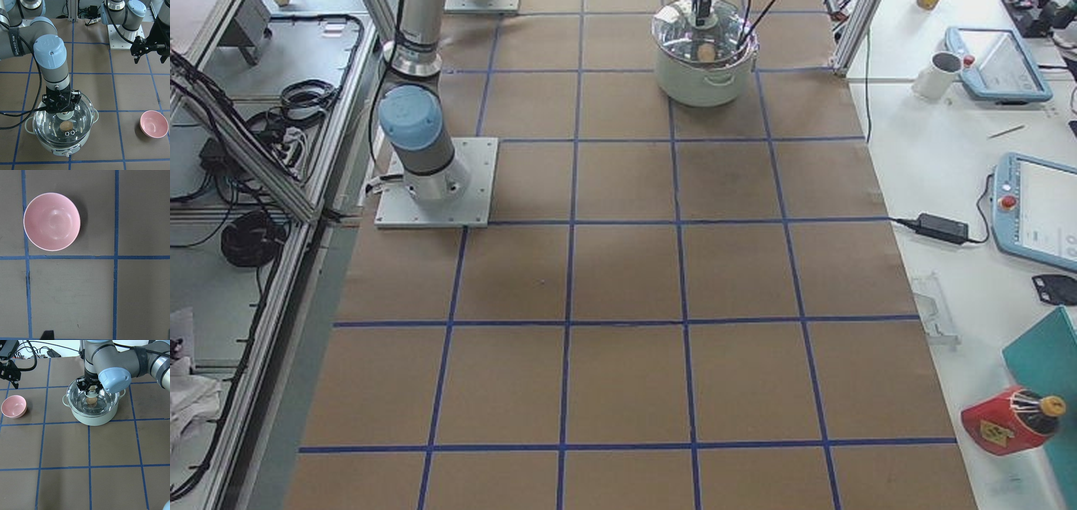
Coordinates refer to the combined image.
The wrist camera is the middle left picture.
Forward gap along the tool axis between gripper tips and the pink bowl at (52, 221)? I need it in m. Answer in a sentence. In the gripper's forward direction, the gap from the tips to the pink bowl at (52, 221) measures 0.337 m.
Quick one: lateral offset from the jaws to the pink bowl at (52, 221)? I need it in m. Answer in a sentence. The sideways correction needed to align the end effector with the pink bowl at (52, 221) is 0.124 m to the left.
